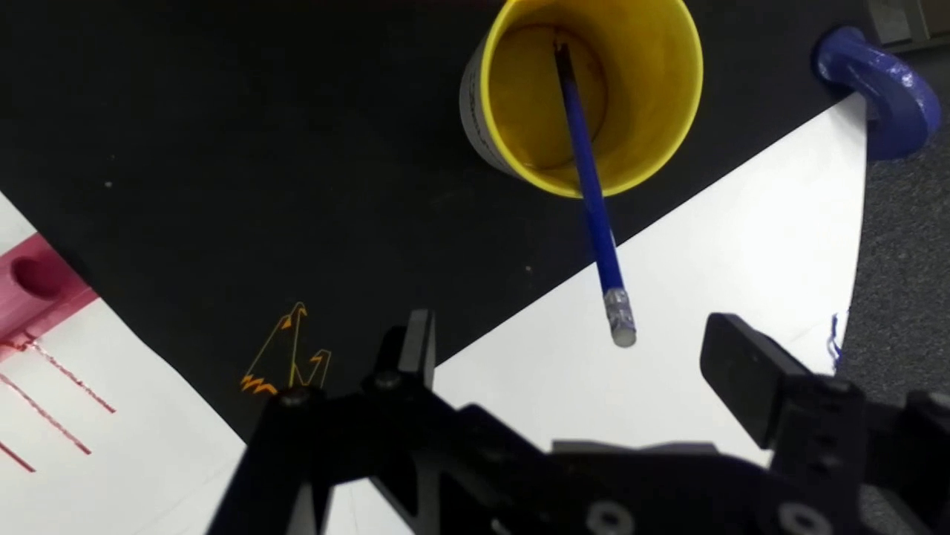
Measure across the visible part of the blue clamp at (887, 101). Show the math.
Physical span ≈ 8.3 cm
Opposite edges: (843, 27), (916, 150)
Apparent span = √((916 − 843)² + (150 − 27)²) = 143 px
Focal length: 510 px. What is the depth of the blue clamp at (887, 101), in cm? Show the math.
Depth = focal length × physical span / apparent span = 510 × 8.3 / 143 = 29.6 cm
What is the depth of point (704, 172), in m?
0.29
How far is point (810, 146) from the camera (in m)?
0.30
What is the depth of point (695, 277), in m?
0.31
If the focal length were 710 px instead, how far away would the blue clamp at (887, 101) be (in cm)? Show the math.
Depth = focal length × physical span / apparent span = 710 × 8.3 / 143 = 41.2 cm
